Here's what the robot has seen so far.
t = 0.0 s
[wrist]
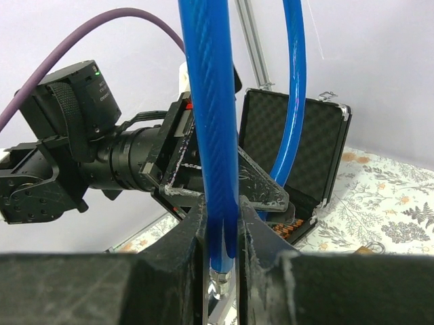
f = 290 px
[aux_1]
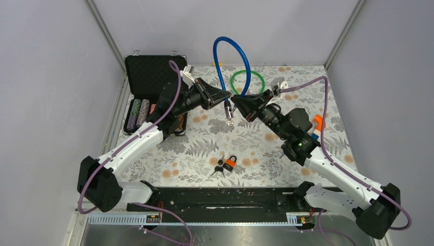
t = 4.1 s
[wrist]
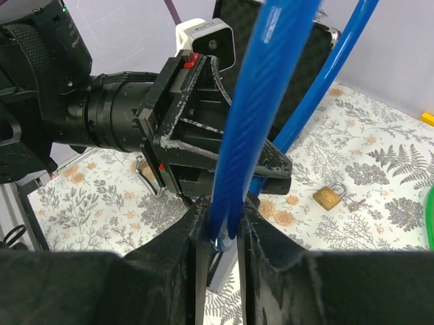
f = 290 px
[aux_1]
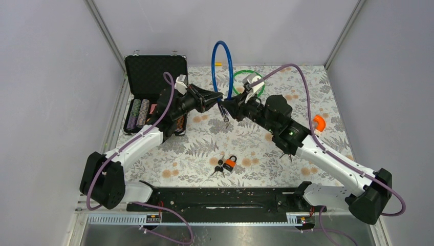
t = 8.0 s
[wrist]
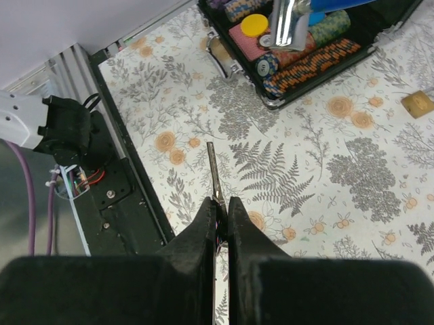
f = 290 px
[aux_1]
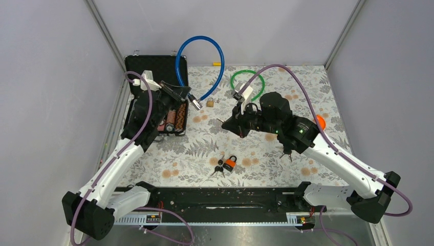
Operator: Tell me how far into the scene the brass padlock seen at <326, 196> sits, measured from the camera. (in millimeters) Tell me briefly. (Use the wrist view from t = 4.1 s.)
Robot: Looks like 497 mm.
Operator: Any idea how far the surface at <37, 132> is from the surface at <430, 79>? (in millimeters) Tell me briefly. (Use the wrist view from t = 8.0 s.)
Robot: Roughly 590 mm.
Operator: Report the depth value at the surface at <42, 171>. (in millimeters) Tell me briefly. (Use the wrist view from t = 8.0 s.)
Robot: Maybe 582 mm.
